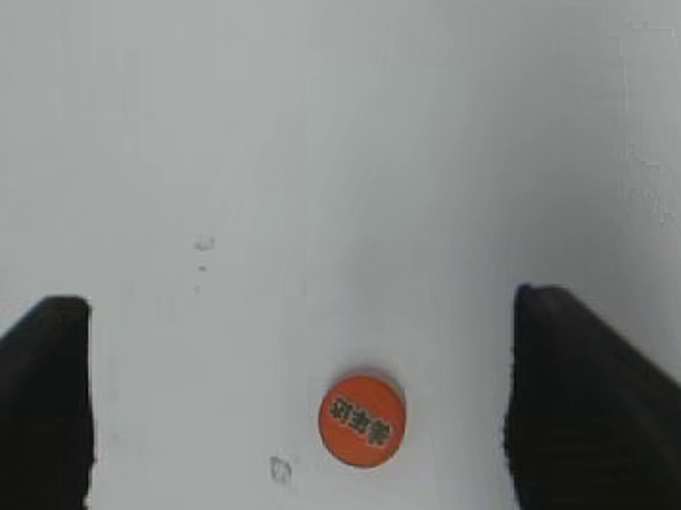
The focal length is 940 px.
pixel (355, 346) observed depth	0.328 m.
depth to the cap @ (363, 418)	0.311 m.
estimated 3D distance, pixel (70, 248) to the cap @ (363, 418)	0.126 m.
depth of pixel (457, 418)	0.320 m.
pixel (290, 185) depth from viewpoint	0.341 m.
